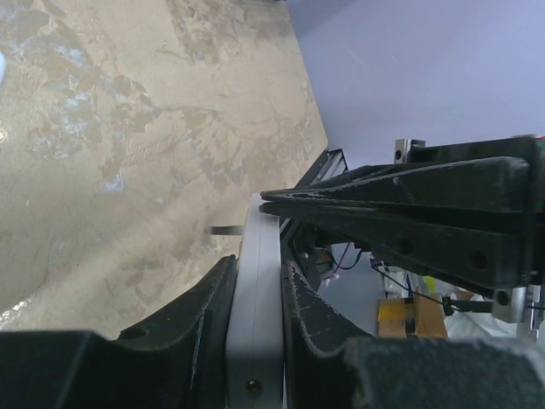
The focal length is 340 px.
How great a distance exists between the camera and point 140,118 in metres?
0.307

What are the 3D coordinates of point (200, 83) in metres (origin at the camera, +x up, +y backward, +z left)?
(0.139, -0.393, 0.083)

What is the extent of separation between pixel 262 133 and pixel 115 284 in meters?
0.312

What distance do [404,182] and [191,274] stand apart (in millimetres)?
237

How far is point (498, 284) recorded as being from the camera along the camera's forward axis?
0.431 feet

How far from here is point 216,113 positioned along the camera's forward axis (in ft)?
1.345

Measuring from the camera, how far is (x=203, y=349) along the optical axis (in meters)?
0.076

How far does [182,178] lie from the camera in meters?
0.342

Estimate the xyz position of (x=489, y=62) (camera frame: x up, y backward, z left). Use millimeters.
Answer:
(259, -612, -396)

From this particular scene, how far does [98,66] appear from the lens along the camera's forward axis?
0.278 m

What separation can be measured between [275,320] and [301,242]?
1.381ft

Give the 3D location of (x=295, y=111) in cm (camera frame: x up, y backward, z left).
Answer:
(17.1, -62.6, -4.2)

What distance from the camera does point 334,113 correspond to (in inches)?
30.31

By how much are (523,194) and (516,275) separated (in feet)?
0.107

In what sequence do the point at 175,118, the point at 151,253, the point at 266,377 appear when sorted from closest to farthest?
the point at 266,377 → the point at 151,253 → the point at 175,118

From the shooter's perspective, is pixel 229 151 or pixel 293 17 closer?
pixel 229 151

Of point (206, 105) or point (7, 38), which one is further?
point (206, 105)

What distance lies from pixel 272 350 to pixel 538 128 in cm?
74.7

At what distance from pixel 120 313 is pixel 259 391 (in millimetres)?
197

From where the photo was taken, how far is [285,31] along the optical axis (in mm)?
645

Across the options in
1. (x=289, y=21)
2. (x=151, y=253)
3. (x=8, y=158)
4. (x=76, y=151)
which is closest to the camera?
(x=8, y=158)

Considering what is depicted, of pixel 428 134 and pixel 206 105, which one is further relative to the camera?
pixel 428 134

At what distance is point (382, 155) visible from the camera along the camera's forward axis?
2.552ft
